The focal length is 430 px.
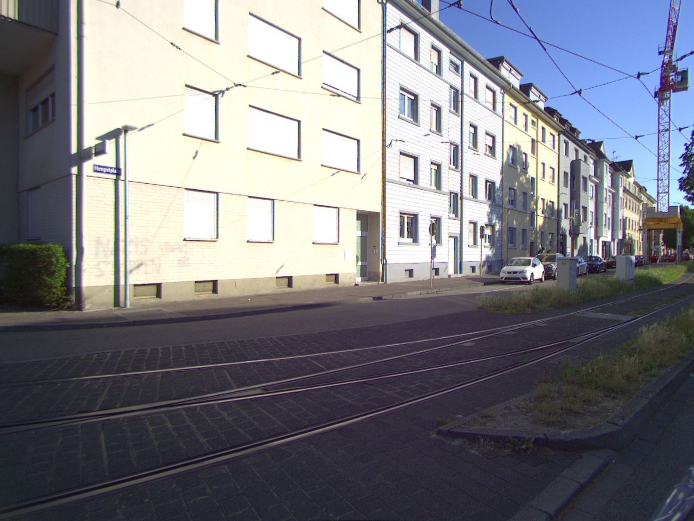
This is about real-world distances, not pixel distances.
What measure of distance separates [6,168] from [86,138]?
5210 millimetres

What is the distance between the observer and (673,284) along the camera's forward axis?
22508 millimetres

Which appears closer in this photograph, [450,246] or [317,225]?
[317,225]

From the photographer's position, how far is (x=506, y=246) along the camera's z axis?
104 ft

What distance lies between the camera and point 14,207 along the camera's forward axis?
1407 cm

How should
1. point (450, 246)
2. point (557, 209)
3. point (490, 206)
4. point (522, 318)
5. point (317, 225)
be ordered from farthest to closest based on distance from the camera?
point (557, 209) > point (490, 206) > point (450, 246) > point (317, 225) > point (522, 318)

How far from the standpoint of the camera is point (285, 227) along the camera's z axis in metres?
15.8

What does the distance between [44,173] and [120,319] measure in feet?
17.8

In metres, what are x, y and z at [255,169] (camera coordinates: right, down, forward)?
(-3.12, -2.99, 14.73)

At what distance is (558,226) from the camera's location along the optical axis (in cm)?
4168

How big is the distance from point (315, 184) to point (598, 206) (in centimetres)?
5095

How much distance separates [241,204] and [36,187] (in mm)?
5917

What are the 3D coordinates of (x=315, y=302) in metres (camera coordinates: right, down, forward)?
(-0.98, 1.27, 13.54)

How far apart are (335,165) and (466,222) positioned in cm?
1192

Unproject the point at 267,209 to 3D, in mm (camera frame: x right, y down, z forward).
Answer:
(-2806, -1722, 15284)

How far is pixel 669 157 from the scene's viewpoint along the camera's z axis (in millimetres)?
68693

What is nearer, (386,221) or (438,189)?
(386,221)

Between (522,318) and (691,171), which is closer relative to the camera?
(522,318)

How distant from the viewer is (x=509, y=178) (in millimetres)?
32071

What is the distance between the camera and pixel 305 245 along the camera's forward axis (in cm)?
1653

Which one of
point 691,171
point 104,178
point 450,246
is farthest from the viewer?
point 691,171

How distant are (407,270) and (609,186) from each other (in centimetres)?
4731

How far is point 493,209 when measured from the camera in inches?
1170
